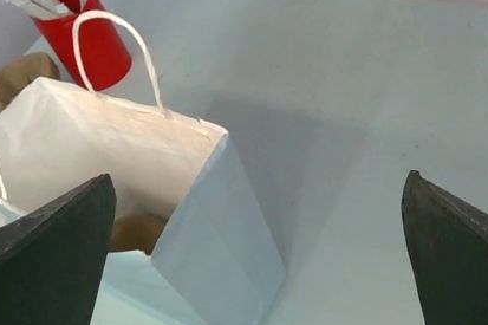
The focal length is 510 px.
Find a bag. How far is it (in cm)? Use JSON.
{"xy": [67, 135], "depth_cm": 51.5}
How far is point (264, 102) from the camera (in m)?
0.760
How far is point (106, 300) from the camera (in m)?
0.615
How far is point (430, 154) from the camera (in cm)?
64.4
